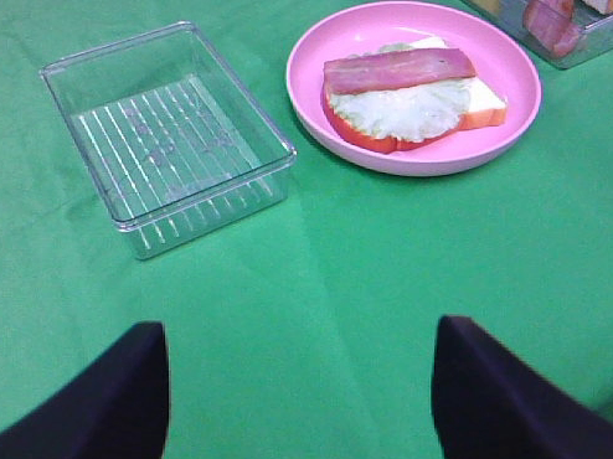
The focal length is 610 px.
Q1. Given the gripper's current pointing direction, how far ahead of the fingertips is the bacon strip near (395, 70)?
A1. 419 millimeters forward.

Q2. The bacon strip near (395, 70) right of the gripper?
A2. yes

